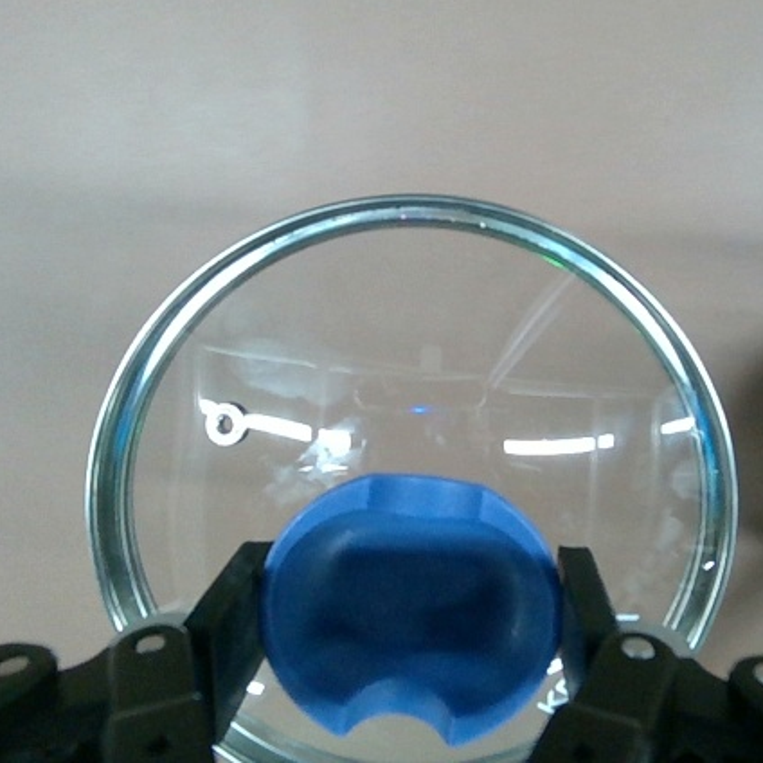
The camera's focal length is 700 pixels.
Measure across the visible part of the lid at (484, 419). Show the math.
True size ≈ 16.5 cm
Endpoints: (104, 406), (726, 428)
Apparent size = √((726 − 104)² + (428 − 406)²) = 622 px
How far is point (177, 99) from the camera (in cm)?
43.6
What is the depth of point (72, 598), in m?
0.52
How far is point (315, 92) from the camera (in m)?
0.43
